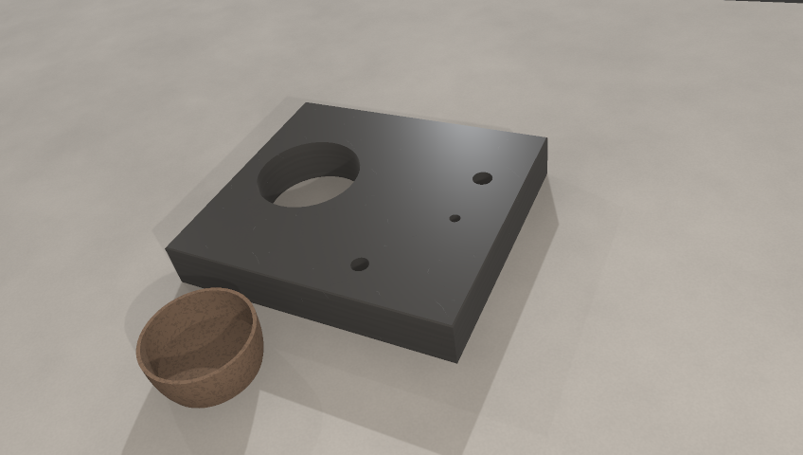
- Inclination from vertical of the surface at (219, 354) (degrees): 90
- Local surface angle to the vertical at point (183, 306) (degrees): 2
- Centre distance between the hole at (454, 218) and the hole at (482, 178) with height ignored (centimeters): 2.4
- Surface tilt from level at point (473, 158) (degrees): 0
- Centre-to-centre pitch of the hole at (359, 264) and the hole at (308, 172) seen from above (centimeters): 6.0
